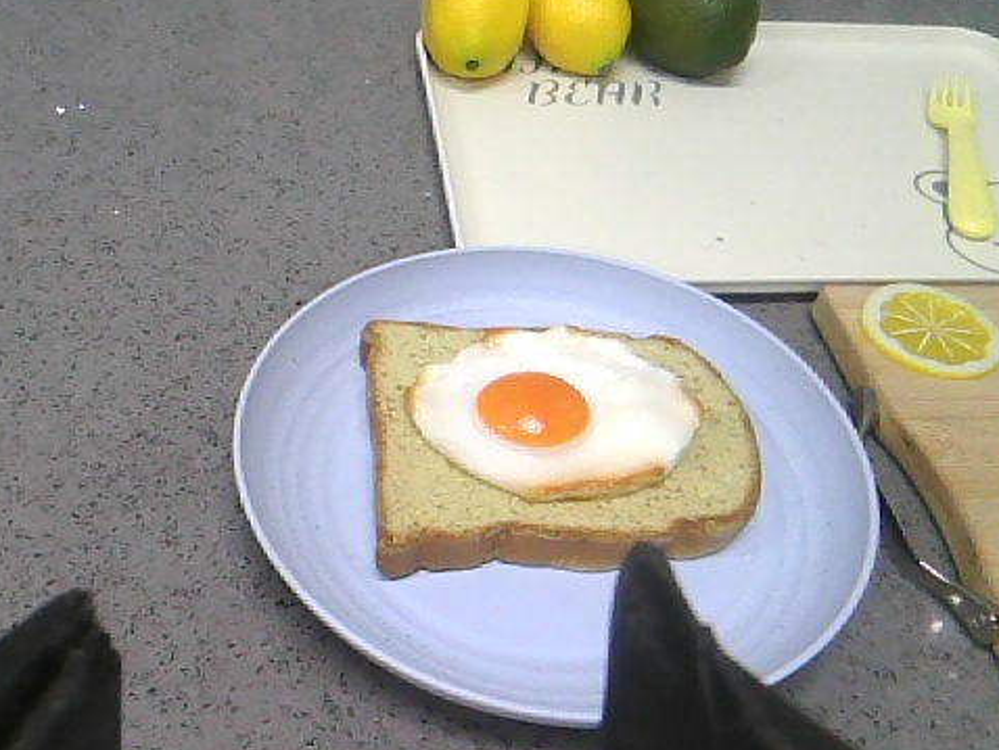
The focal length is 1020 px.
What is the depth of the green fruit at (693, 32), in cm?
56.4
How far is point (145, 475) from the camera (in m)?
0.384
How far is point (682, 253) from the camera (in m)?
0.494
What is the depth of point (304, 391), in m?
0.399
